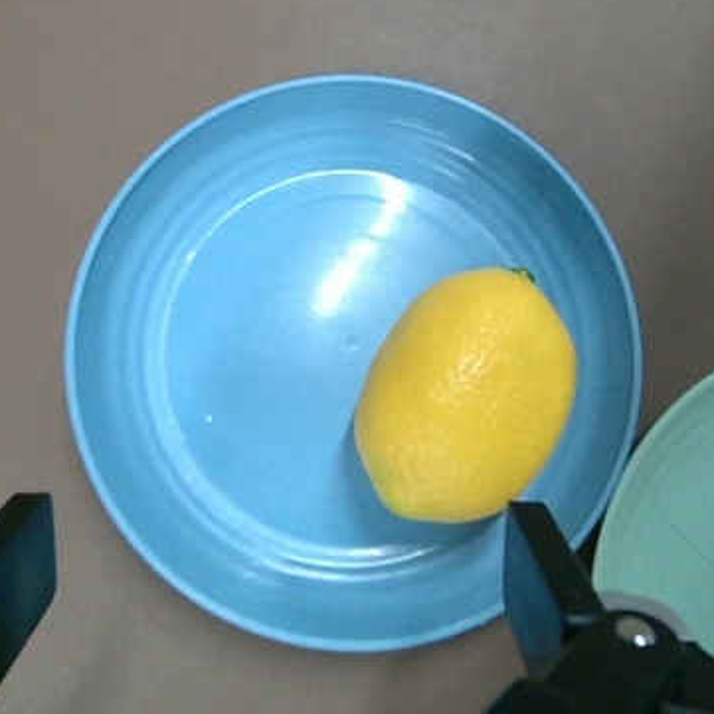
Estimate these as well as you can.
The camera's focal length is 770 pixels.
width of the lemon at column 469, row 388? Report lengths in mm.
Around 59 millimetres, I'd say.
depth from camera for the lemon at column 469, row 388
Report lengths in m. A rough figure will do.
It's 0.22 metres away.
